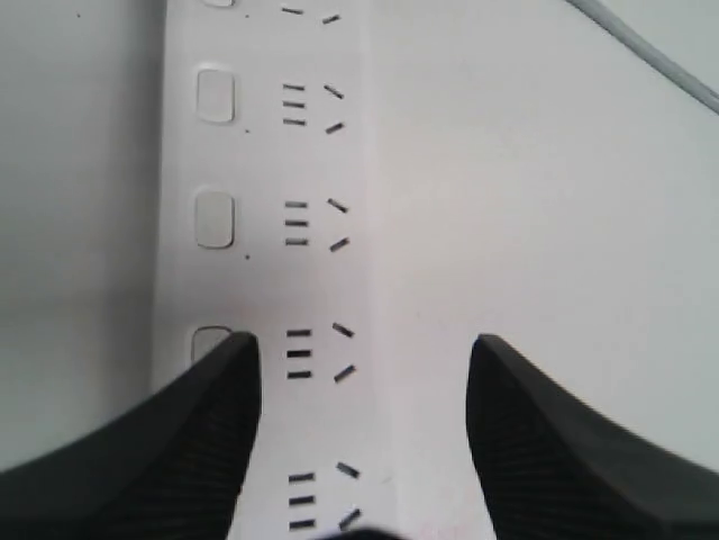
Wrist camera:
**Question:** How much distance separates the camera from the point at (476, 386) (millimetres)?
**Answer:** 112

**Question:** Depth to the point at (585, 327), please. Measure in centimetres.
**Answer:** 24.8

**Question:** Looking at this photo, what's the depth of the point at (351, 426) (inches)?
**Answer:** 6.9

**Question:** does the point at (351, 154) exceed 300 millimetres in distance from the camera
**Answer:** No

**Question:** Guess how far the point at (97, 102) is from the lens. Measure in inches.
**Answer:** 7.7

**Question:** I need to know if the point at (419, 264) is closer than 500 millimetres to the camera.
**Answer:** Yes

